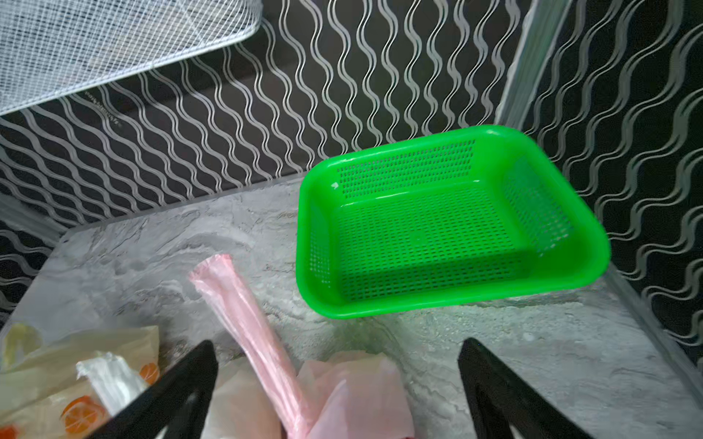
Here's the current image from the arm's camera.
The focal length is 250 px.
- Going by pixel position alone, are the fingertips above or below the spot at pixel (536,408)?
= Above.
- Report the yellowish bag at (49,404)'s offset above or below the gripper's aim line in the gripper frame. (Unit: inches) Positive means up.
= -7.6
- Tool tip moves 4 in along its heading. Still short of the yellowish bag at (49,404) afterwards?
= No.
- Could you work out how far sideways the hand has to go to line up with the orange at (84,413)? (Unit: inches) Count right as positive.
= -10.9
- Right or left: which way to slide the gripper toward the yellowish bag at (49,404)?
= left
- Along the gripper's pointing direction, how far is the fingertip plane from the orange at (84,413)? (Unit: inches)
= 3.2
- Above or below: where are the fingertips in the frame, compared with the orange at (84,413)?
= Above.
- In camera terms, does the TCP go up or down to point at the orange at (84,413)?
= down
